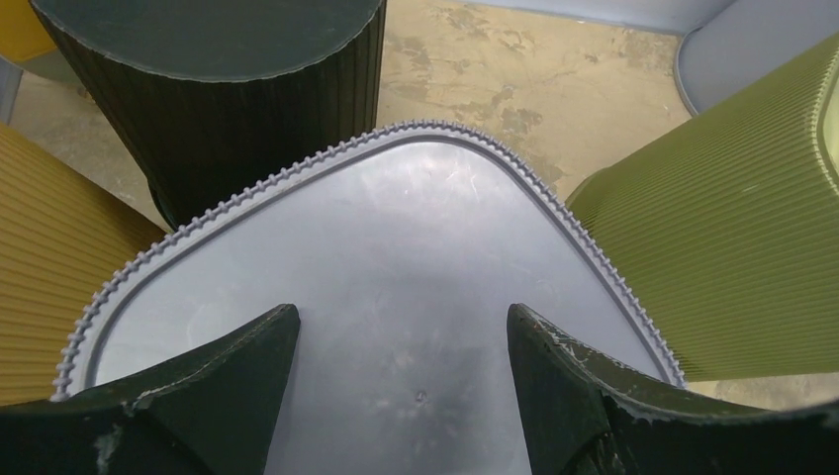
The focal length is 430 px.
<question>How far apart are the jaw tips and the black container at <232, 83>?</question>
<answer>0.139 m</answer>
